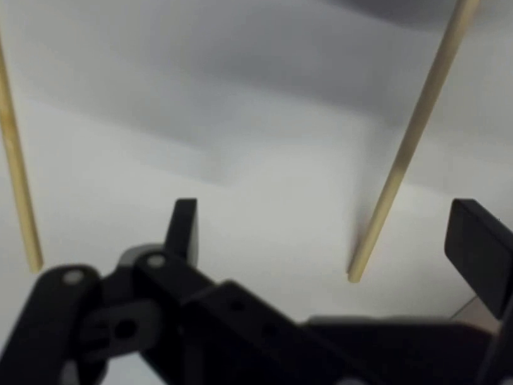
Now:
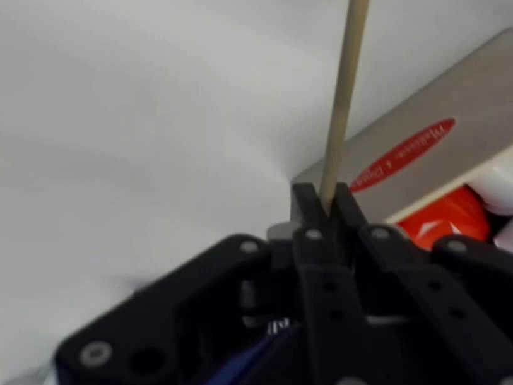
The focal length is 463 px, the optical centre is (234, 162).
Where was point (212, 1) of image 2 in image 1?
[303, 154]
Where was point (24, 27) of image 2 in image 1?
[98, 200]
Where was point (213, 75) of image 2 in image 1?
[306, 235]
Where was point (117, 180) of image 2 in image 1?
hidden
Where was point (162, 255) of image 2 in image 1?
out of view
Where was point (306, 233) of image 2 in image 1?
on the gripper
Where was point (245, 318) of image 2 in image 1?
on the gripper
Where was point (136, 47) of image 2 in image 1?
[219, 211]
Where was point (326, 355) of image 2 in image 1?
on the gripper
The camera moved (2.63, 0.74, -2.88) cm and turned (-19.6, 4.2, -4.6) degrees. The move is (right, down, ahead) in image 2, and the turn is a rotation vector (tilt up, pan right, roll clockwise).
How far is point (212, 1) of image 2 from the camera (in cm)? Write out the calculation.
Match in image 1: (303, 154)
Lens distortion: small
Corrected for the turn = (303, 154) rotated by (19.6, -4.2, 4.6) degrees = (279, -6)
Parallax in x = 279 - 212 = 67 px
Pixels from centre = 279 - 234 = 45 px
Depth = (focal length · move right - pixels from centre · move ahead) / parallax = (463 · 2.63 - 45 · (-2.88)) / 67 = (1217.69 - (-129.6)) / 67 = 1347.29 / 67 = 20.1 cm
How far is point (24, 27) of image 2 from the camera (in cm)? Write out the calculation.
Match in image 1: (98, 200)
Lens distortion: small
Corrected for the turn = (98, 200) rotated by (19.6, -4.2, 4.6) degrees = (58, 24)
Parallax in x = 58 - 24 = 34 px
Pixels from centre = 58 - 234 = -176 px
Depth = (focal length · move right - pixels from centre · move ahead) / parallax = (463 · 2.63 - (-176) · (-2.88)) / 34 = (1217.69 - 506.88) / 34 = 710.81 / 34 = 20.9 cm
